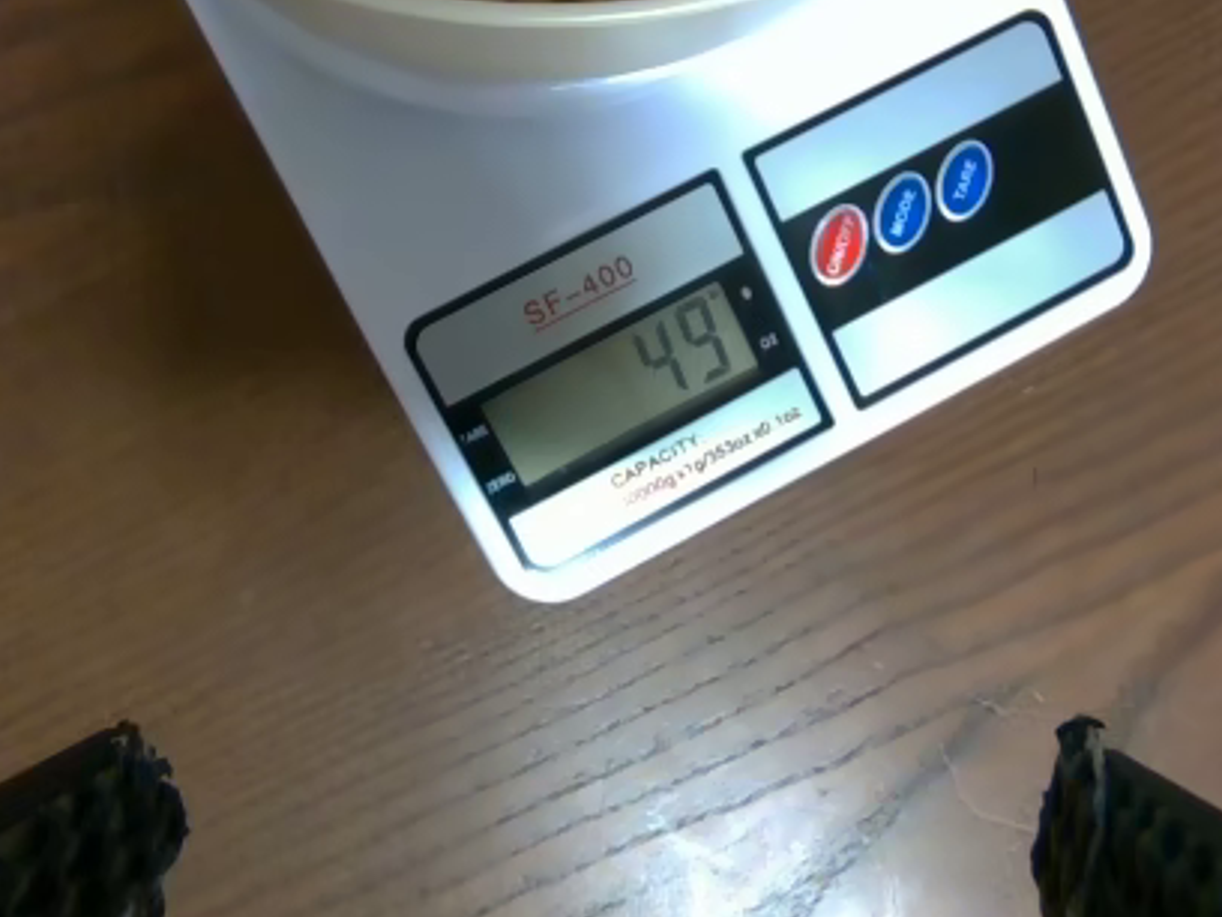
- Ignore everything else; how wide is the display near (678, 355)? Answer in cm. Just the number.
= 2
